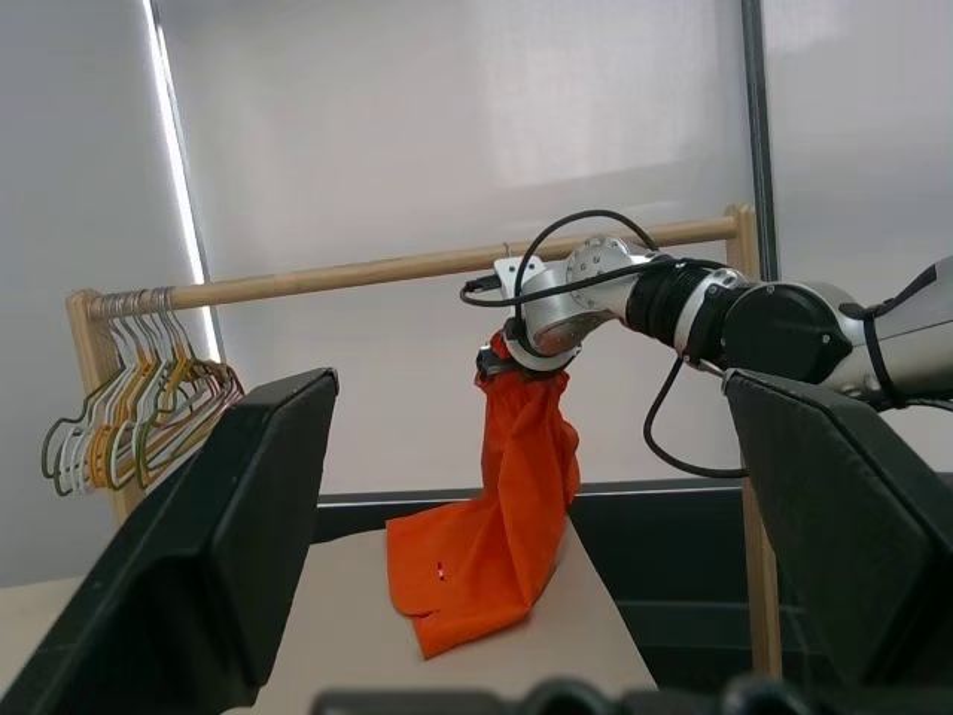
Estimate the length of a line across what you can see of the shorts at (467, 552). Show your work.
Actual size: about 24.3 cm
Endpoints: (417, 636), (559, 403)
Size in the image = sqrt((559 - 417)^2 + (636 - 403)^2) = 273 px
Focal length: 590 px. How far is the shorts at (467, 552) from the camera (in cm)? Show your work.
Distance = focal length * actual size / size in the image = 590 * 24.3 / 273 = 52.5 cm
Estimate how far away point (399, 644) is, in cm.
48.2
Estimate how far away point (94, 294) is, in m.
0.714
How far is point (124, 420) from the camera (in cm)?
64.5
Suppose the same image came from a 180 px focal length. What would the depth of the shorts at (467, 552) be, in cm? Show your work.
Distance = focal length * actual size / size in the image = 180 * 24.3 / 273 = 16.0 cm
